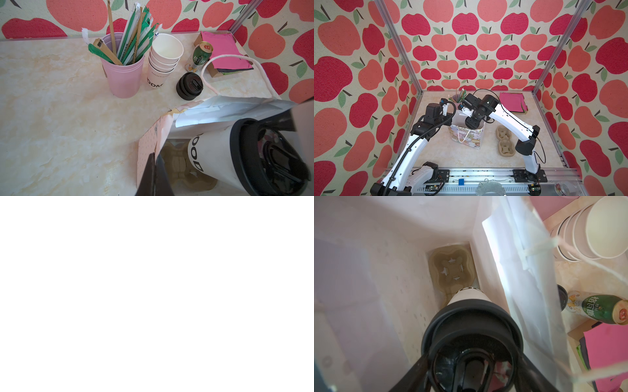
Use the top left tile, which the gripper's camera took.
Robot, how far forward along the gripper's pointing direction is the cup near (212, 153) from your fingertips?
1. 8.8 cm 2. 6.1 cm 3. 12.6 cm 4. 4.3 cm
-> 4
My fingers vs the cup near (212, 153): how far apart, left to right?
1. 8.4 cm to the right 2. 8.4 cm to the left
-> 1
